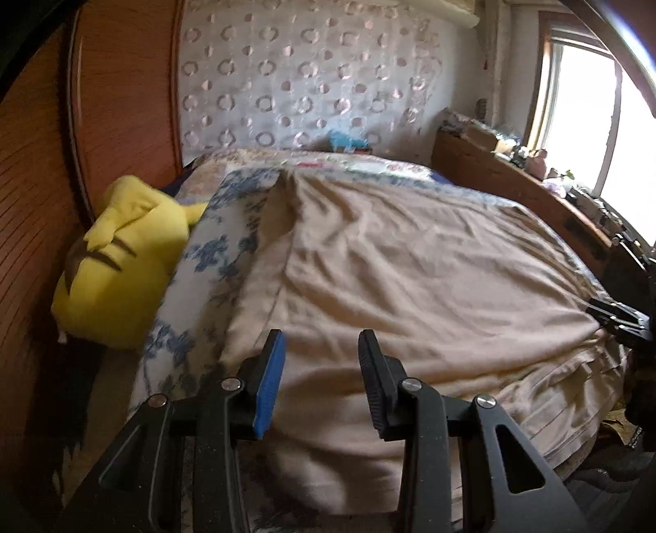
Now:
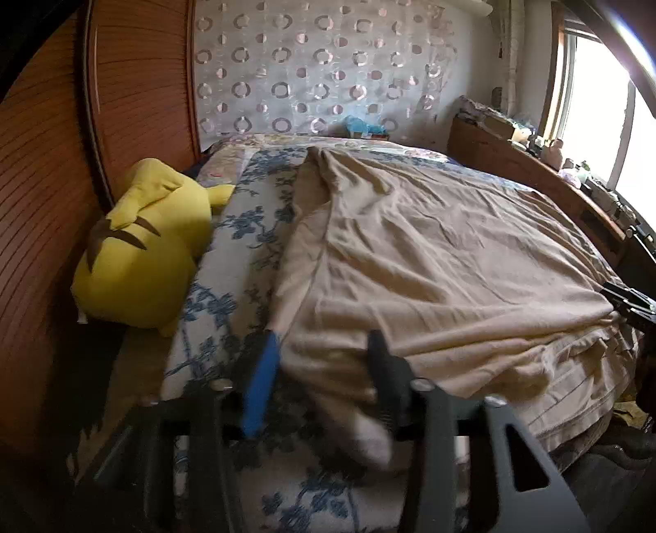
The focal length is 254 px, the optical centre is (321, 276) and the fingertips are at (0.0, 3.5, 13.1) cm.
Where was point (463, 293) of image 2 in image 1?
[430, 328]
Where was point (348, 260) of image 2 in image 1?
[307, 296]
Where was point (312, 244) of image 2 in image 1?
[270, 279]
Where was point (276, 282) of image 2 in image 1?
[232, 319]
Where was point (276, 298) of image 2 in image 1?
[231, 335]
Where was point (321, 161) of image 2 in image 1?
[289, 186]
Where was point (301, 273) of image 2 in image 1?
[258, 310]
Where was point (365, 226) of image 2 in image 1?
[328, 257]
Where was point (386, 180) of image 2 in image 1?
[355, 205]
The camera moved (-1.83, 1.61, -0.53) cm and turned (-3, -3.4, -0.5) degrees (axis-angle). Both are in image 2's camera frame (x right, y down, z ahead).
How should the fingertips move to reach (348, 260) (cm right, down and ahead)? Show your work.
Match in image 1: (307, 296)
Lens distortion: small
With the camera's turn undone = (307, 296) rotated by (3, 3.4, 0.5) degrees = (322, 283)
Parallax in x = 322 - 348 = -26 px
Pixels from centre = 322 - 321 = 1 px
Depth = (focal length × move right - pixels from centre × move ahead) / parallax = (254 × (-1.83) - 1 × (-0.53)) / (-26) = (-464.82 - (-0.53)) / (-26) = -464.29 / (-26) = 17.9 cm
Right of the camera = (x - centre x) × depth / focal length = (348 - 321) × 17.9 / 254 = 1.9 cm
Down from the camera = (y - centre y) × depth / focal length = (260 - 276) × 17.9 / 254 = -1.1 cm
From the fingertips = (right, down, depth) - fingertips = (1.9, -1.1, 17.9) - (0.0, 3.5, 13.1) = (1.9, -4.6, 4.8) cm
Would the fingertips close on that exact spot? no
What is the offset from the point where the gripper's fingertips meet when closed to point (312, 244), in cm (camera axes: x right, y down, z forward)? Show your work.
Match in image 1: (270, 279)
Lens distortion: small
With the camera's turn undone = (270, 279) rotated by (3, 3.4, 0.5) degrees = (286, 265)
Parallax in x = 286 - 312 = -26 px
Pixels from centre = 286 - 321 = -35 px
Depth = (focal length × move right - pixels from centre × move ahead) / parallax = (254 × (-1.83) - (-35) × (-0.53)) / (-26) = (-464.82 - 18.55) / (-26) = -483.37 / (-26) = 18.6 cm
Right of the camera = (x - centre x) × depth / focal length = (312 - 321) × 18.6 / 254 = -0.7 cm
Down from the camera = (y - centre y) × depth / focal length = (244 - 276) × 18.6 / 254 = -2.3 cm
From the fingertips = (right, down, depth) - fingertips = (-0.7, -2.3, 18.6) - (0.0, 3.5, 13.1) = (-0.7, -5.8, 5.5) cm
Would the fingertips close on that exact spot? no
